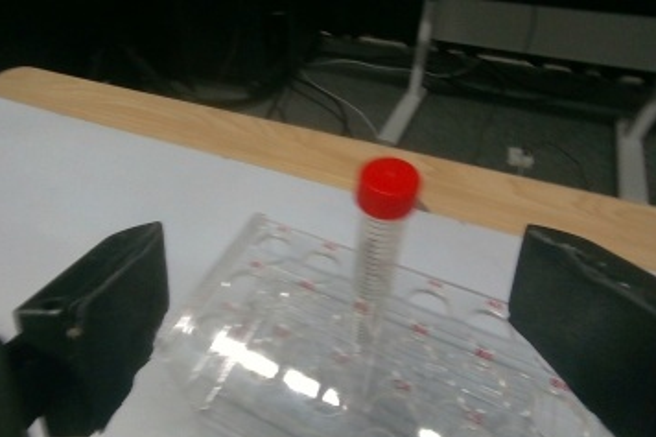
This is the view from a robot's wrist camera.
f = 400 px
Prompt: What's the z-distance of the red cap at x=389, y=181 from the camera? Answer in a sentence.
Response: The red cap at x=389, y=181 appears at a camera distance of 128 mm.

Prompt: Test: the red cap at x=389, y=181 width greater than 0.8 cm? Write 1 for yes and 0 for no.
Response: 1

